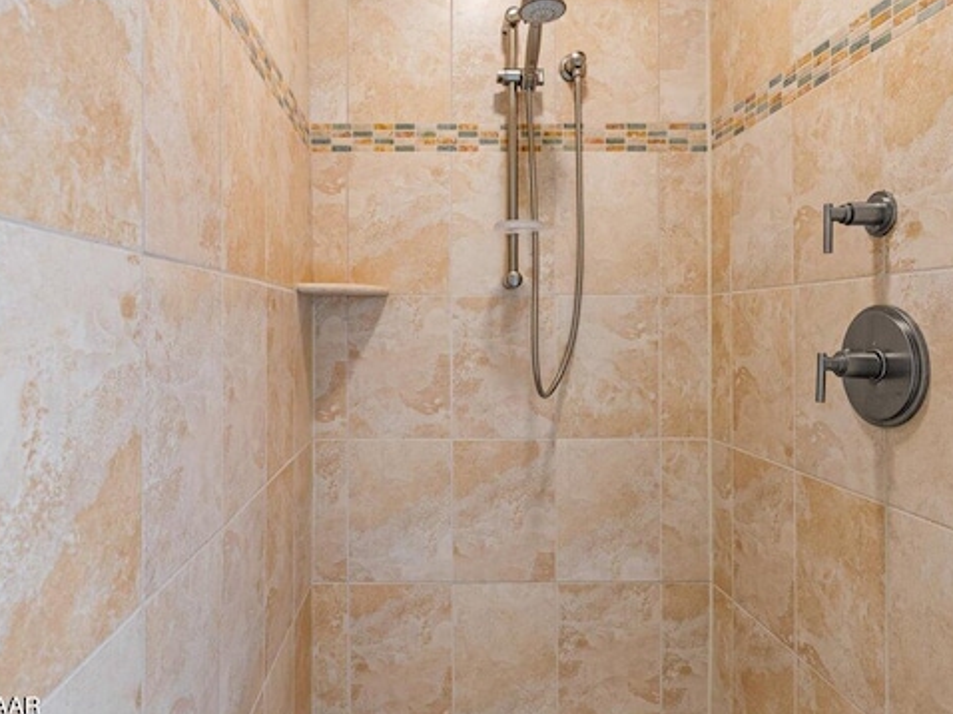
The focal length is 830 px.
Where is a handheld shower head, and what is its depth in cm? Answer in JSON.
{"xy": [537, 16], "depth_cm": 162.3}
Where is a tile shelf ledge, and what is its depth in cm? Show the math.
Pixel: (341, 290)
Opposite edges: (296, 288), (387, 292)
Apparent size = √((387 - 296)² + (292 - 288)²) = 91 px
Actual size ≈ 19.1 cm
Depth = focal length × actual size / apparent size = 830 × 19.1 / 91 = 174.2 cm
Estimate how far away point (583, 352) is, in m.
1.885
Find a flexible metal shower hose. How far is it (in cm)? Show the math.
Pixel: (577, 250)
Opposite edges: (549, 397), (577, 74)
Apparent size = √((577 - 549)² + (397 - 74)²) = 324 px
Actual size ≈ 71.6 cm
Depth = focal length × actual size / apparent size = 830 × 71.6 / 324 = 183.4 cm
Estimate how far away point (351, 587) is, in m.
1.867
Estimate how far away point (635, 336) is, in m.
1.895
